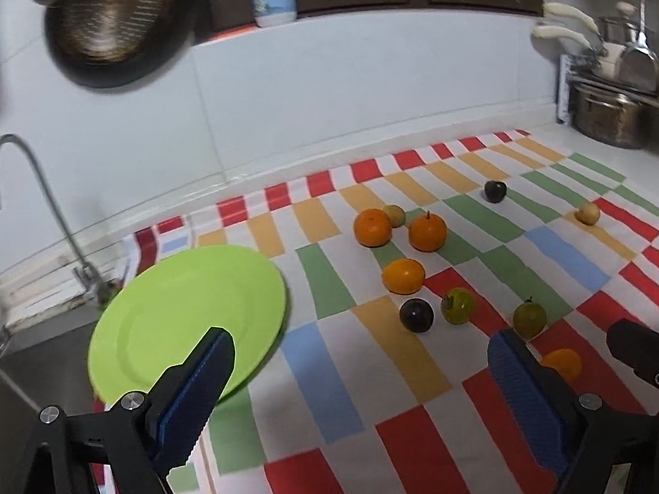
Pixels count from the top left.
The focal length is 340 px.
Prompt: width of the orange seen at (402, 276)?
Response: 3.8 centimeters

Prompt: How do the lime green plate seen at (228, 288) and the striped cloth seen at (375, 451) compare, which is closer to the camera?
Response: the striped cloth

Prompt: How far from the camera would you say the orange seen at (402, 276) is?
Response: 28.7 centimeters

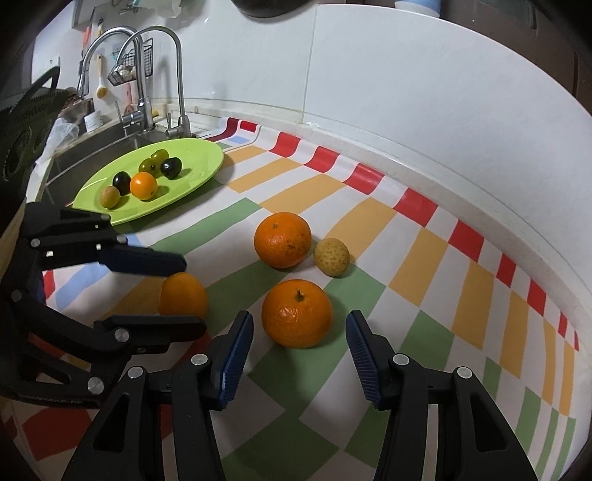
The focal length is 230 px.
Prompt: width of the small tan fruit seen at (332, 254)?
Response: 2.6 centimeters

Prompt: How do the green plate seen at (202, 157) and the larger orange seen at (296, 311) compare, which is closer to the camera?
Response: the larger orange

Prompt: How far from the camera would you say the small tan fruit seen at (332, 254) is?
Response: 15.7 centimeters

